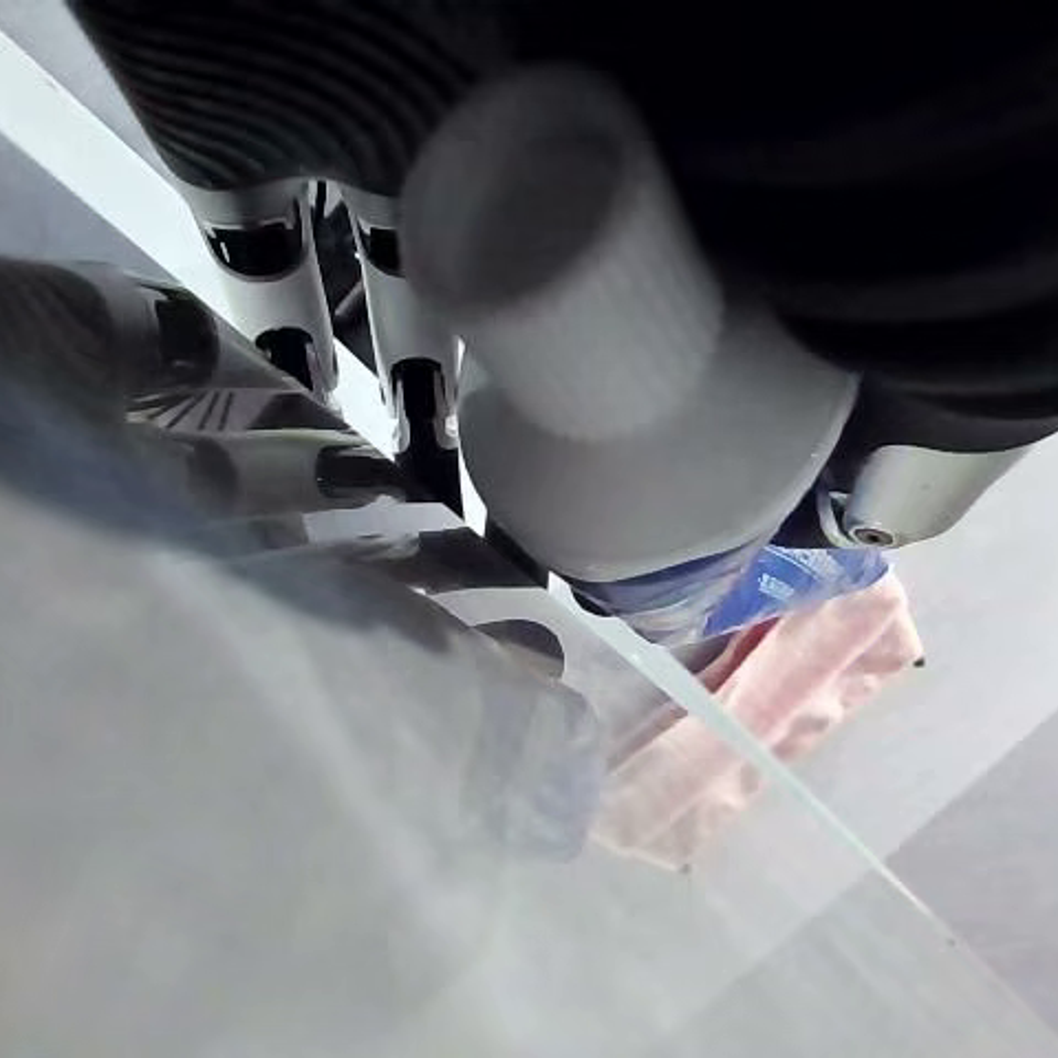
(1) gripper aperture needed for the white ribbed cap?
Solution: ~2 cm
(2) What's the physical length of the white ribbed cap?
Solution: ~3 cm
